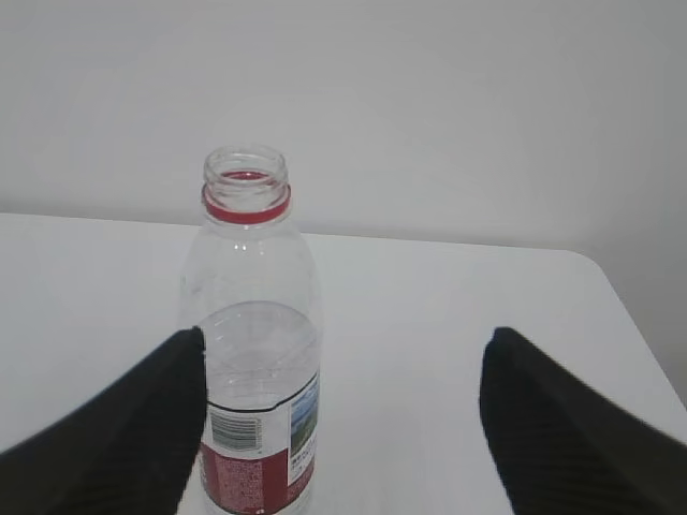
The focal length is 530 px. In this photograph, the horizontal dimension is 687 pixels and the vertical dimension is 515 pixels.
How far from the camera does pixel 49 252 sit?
0.47m

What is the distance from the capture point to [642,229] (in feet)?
1.74

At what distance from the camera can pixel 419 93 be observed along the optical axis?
448mm

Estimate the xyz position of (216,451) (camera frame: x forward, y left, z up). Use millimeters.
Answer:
(239, 58, -96)

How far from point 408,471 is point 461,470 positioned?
0.03m

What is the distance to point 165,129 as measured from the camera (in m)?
0.47

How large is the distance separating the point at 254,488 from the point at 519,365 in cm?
19.9

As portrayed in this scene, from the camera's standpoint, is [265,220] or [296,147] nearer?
[265,220]

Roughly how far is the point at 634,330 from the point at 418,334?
7.39 inches

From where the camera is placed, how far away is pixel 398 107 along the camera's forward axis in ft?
1.49

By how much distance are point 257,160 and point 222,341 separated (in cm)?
7.1

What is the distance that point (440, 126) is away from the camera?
46.5 cm

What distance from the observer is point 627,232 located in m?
0.53

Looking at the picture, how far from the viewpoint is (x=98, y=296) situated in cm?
43.0

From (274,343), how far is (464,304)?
280 millimetres

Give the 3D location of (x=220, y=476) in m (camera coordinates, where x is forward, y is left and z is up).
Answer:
(0.251, 0.059, -0.113)

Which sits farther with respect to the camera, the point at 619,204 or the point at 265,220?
the point at 619,204

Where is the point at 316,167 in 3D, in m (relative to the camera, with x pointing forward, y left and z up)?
(0.492, 0.028, 0.065)

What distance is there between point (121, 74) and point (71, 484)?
1.433 ft

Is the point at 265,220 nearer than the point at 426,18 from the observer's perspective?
Yes

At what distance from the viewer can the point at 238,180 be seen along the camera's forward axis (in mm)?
185
